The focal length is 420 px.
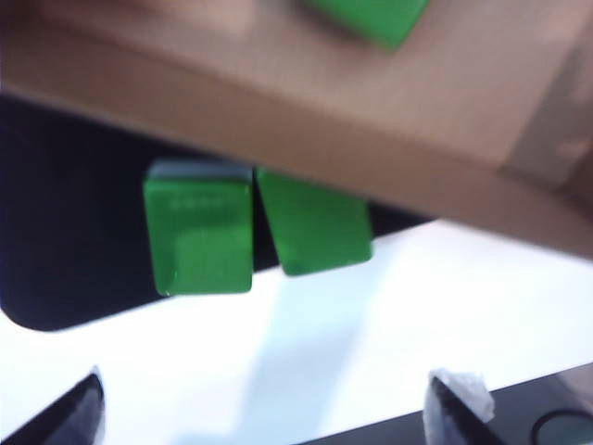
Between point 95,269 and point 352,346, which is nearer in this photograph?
point 95,269

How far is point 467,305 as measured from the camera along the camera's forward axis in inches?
7.67

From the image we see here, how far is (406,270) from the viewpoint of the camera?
0.596ft

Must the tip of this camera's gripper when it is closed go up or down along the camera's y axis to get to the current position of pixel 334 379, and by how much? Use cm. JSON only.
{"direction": "down", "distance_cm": 4.0}

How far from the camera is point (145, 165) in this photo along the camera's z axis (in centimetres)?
14.6

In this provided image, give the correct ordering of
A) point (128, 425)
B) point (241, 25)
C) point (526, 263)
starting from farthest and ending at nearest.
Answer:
point (128, 425)
point (526, 263)
point (241, 25)

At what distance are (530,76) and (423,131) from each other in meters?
0.040

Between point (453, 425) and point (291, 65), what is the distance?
110 mm

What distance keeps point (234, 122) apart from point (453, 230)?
0.354 ft

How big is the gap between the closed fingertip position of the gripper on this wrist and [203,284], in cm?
5.7

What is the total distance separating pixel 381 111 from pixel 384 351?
0.117m

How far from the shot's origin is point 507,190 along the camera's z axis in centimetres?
14.4

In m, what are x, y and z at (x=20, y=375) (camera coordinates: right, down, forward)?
(-0.127, 0.068, 0.189)

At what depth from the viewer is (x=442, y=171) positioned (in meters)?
0.134

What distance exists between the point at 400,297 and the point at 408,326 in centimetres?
1.9

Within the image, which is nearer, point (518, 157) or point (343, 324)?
point (518, 157)

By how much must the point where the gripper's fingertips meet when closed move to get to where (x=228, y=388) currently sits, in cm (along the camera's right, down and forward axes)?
(-2.8, 4.3, 11.2)

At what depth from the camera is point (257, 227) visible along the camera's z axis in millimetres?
162

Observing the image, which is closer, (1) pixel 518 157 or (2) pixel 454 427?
(2) pixel 454 427

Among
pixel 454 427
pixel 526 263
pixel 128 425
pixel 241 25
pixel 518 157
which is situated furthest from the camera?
pixel 128 425

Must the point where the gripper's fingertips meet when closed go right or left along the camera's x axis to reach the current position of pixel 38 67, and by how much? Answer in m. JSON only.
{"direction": "left", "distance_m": 0.049}

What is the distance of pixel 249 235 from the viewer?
0.448ft

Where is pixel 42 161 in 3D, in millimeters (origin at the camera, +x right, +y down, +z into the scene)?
(-88, -21, 143)

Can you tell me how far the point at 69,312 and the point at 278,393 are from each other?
104mm

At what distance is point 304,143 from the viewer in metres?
0.111

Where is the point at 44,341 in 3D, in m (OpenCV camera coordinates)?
(-0.111, 0.050, 0.181)

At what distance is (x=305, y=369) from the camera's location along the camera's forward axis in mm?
205
